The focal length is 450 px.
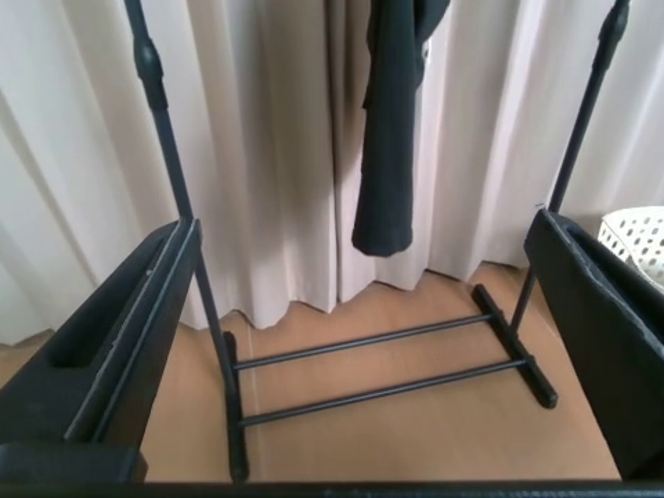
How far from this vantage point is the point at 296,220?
116.6cm

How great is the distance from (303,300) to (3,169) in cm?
80.1

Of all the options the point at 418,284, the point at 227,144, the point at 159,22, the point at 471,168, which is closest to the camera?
the point at 159,22

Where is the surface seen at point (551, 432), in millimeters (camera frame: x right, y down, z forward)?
(509, 427, 1047)

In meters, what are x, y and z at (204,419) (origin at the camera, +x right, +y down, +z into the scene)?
(-0.315, 0.419, 1.103)

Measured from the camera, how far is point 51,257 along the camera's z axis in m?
1.117

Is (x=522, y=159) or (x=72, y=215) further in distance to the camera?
(x=522, y=159)

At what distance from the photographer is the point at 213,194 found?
105.6cm

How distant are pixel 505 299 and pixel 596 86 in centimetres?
74.2

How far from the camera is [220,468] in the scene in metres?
1.003

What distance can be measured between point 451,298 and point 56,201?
108.5cm

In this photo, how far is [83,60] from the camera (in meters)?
0.828

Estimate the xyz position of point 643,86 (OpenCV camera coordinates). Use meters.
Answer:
(0.766, -0.400, 1.105)

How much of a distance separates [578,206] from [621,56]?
1.442ft

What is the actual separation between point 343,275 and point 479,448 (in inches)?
21.62

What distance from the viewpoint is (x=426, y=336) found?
1.279 meters

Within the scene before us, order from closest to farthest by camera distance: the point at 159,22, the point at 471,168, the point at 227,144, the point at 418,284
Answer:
the point at 159,22 < the point at 227,144 < the point at 471,168 < the point at 418,284

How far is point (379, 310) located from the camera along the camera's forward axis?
136.2 centimetres

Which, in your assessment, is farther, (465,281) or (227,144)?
(465,281)

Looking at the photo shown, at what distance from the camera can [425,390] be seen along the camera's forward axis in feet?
3.746

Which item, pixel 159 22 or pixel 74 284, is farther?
pixel 74 284

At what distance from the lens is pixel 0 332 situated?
4.116ft

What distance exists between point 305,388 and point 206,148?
0.635m
